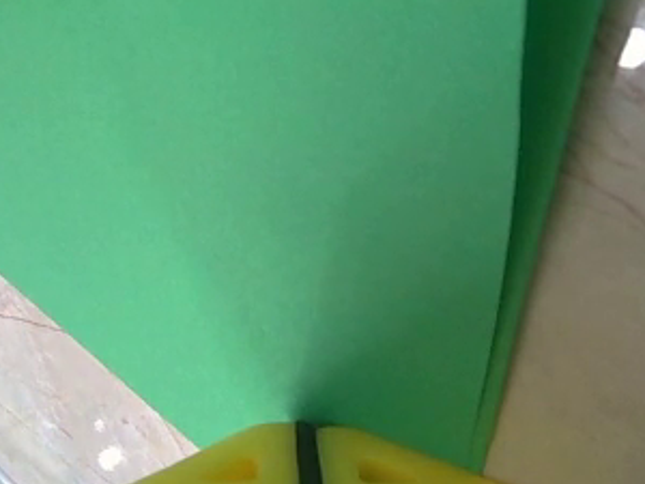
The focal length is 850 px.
[INFO] closest between point (29, 112) and point (291, 248): point (291, 248)
[INFO] the paper located at (250, 108) camera depth (inches): 3
[INFO] which nearer point (336, 166) or point (130, 151): point (336, 166)
[INFO] point (336, 112) depth estimate (inches): 3
[INFO] farther from camera (point (409, 201) vs point (41, 448)): point (41, 448)
[INFO] true distance point (41, 448) to the paper located at (250, 108) (inches): 5
